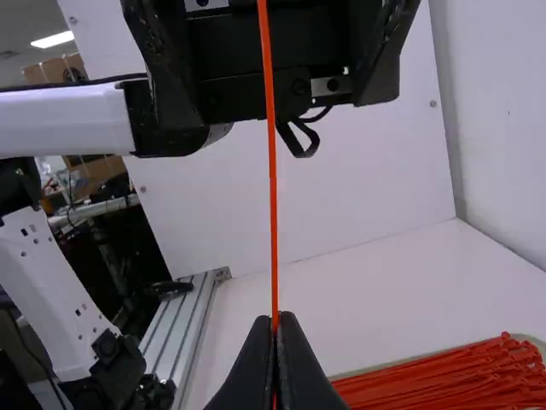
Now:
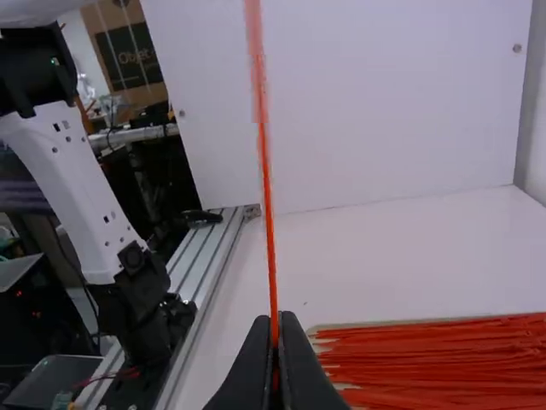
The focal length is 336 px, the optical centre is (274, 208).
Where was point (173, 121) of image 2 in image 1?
[134, 192]
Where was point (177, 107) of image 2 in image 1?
[137, 184]
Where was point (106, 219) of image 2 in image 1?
[77, 312]
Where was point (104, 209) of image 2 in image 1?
[75, 303]
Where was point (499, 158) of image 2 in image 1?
[440, 196]
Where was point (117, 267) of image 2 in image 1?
[92, 359]
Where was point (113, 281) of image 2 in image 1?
[88, 374]
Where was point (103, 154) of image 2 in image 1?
[64, 231]
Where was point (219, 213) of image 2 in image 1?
[190, 281]
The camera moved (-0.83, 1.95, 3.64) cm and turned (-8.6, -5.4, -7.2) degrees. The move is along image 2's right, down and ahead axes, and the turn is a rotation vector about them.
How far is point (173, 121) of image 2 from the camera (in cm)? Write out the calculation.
Same point in image 1: (134, 192)
Lens distortion: small
With the camera's turn undone = (134, 192) rotated by (8.6, 5.4, 7.2) degrees = (173, 127)
Shift in y = 127 - 121 = 6 px, too small to triangulate
Estimated depth ≈ 169.3 cm
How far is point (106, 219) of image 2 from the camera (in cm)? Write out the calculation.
Same point in image 1: (77, 312)
Lens distortion: small
With the camera's turn undone = (77, 312) rotated by (8.6, 5.4, 7.2) degrees = (115, 234)
Shift in y = 234 - 219 = 15 px
Pixels from centre = 234 - 208 = 26 px
Depth = (focal length · move down - pixels from centre · move ahead) / shift = (336 · 1.95 - 26 · 3.64) / 15 = (655.2 - 94.64) / 15 = 560.56 / 15 = 37.4 cm
